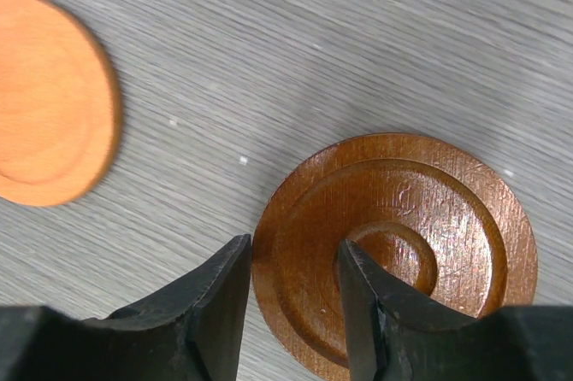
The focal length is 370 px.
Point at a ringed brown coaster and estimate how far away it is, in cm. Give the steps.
Pixel: (392, 191)
Edge pixels: (259, 304), (507, 188)
Span in pixels = sqrt((507 - 259)^2 + (304 - 188)^2) = 274 px
True span: about 10.7 cm
Depth = focal length * true span / span in pixels = 370 * 10.7 / 274 = 14.4 cm
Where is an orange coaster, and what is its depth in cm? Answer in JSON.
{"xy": [29, 104], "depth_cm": 16.0}
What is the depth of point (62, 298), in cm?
18.6
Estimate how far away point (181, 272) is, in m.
0.171
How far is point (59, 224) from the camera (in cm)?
17.7
